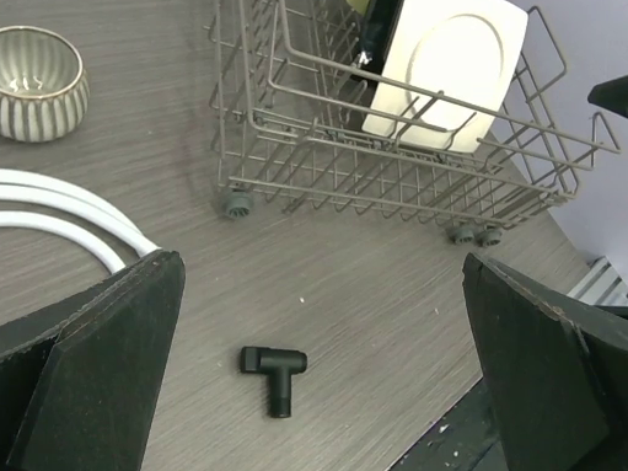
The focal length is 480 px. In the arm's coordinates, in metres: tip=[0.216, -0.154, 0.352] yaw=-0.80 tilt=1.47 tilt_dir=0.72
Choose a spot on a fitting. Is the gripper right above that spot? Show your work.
Fitting: at (273, 372)
Going straight down, the gripper lands at: (146, 420)
Error right in the picture ≈ 0.105 m
Error up in the picture ≈ 0.048 m
Picture right, in the arm's axes = (cos(yaw), sin(yaw)) = (cos(-0.80), sin(-0.80)) = (0.697, -0.717)
Picture up, in the arm's axes = (-sin(yaw), cos(yaw)) = (0.717, 0.697)
Move = error right · picture right + error up · picture up = 0.105 · (0.697, -0.717) + 0.048 · (0.717, 0.697) = (0.108, -0.042) m
Target = tip + move = (0.216, -0.154) + (0.108, -0.042) = (0.324, -0.196) m
Length of the move = √(0.108² + (-0.042)²) = 0.116 m
Lined up (within 0.02 m)? 0.116 ≥ 0.02, so no
